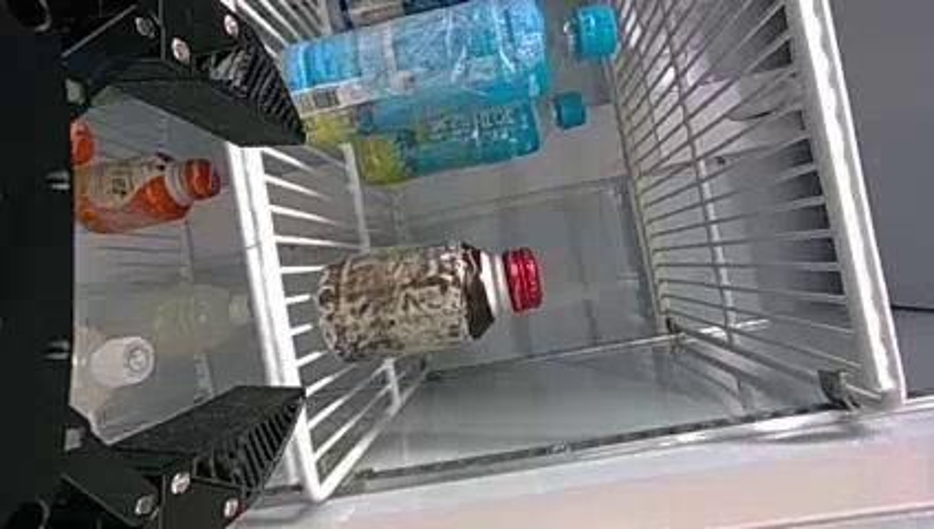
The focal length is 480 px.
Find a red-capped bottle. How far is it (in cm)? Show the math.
Position in the image: (410, 300)
Opposite edges: (321, 310), (540, 285)
Apparent size = √((540 − 321)² + (310 − 285)²) = 220 px
Real size ≈ 12.8 cm
Distance = focal length × real size / apparent size = 480 × 12.8 / 220 = 27.9 cm
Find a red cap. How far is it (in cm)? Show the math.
Position in the image: (523, 272)
Opposite edges: (518, 251), (529, 307)
Apparent size = √((529 − 518)² + (307 − 251)²) = 57 px
Real size ≈ 3.4 cm
Distance = focal length × real size / apparent size = 480 × 3.4 / 57 = 28.6 cm
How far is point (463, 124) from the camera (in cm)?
40.9
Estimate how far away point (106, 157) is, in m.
0.51
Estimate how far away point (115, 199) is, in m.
0.43
